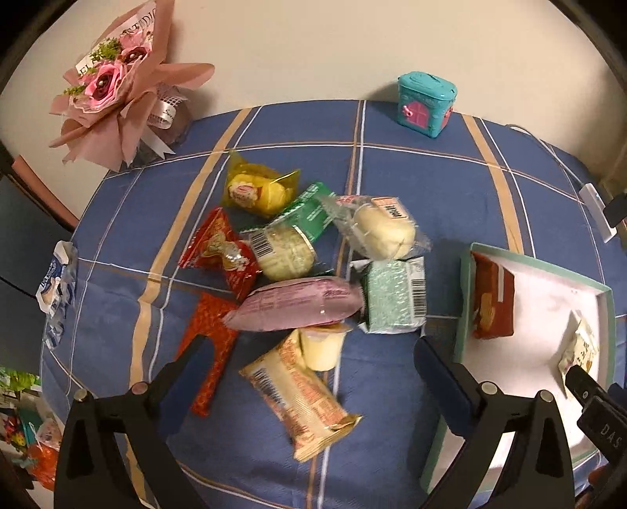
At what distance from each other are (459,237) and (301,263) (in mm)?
171

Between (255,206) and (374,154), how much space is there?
0.562 ft

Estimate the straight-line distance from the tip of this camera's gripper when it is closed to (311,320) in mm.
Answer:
43

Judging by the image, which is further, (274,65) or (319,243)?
(274,65)

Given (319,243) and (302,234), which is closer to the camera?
(302,234)

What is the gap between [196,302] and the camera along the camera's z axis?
236 mm

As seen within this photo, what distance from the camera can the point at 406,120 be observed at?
29.9 cm

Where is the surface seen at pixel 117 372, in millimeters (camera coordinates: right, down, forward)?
(-252, 134, 212)

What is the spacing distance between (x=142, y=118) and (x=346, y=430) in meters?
0.445

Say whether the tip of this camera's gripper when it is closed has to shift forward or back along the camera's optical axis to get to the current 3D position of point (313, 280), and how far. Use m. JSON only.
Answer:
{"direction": "forward", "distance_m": 0.051}

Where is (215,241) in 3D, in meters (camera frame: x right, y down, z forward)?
(-0.090, -0.025, 0.210)

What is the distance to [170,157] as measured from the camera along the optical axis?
372 millimetres

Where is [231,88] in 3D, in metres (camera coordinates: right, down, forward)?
(-0.161, -0.361, 0.360)

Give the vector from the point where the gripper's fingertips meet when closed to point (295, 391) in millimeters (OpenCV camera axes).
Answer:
(-12, 52, 25)

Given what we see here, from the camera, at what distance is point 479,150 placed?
0.898 ft

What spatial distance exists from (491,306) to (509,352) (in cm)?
6.8

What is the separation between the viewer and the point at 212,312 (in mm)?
222

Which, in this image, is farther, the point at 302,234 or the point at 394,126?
the point at 394,126

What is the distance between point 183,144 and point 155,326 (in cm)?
35.8

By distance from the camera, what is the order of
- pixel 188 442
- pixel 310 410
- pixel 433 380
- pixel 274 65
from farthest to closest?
pixel 274 65, pixel 188 442, pixel 310 410, pixel 433 380

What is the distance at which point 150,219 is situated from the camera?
0.306m

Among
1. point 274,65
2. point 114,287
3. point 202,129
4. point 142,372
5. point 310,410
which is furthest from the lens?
point 202,129

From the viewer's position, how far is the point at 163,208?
0.310 meters

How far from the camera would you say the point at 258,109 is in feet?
1.274

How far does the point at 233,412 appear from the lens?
0.611ft

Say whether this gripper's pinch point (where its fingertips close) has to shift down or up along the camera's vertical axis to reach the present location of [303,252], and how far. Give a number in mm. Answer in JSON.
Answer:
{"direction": "up", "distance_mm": 49}

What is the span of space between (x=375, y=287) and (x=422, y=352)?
9.8cm
